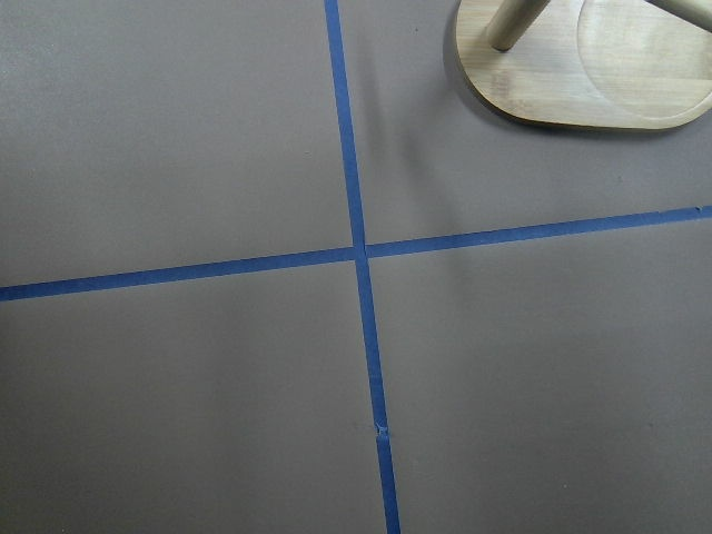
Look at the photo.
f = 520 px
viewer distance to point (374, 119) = 38.4 centimetres
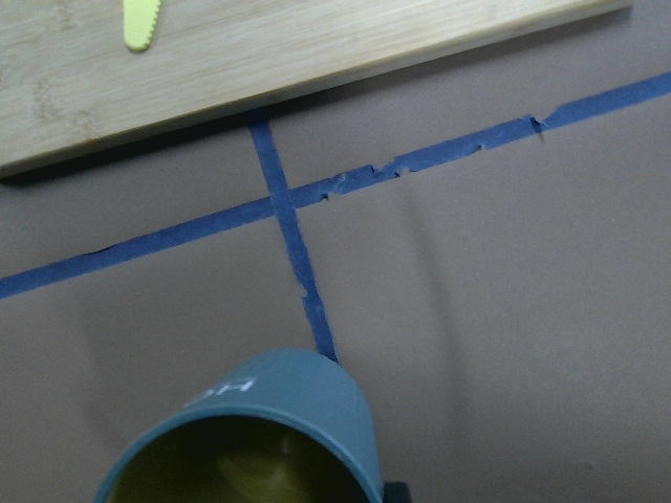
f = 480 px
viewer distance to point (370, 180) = 23.4 centimetres
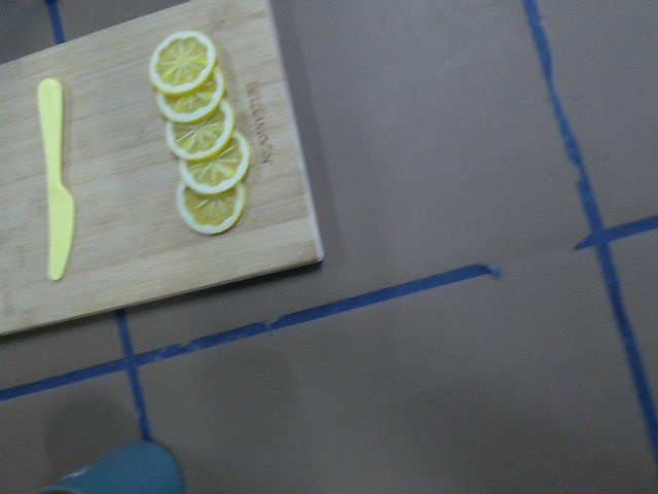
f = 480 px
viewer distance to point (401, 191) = 38.6 centimetres
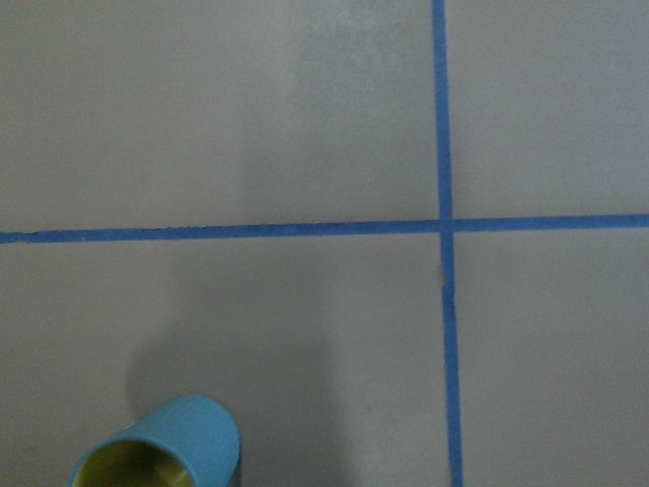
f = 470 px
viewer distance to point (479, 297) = 35.3 centimetres
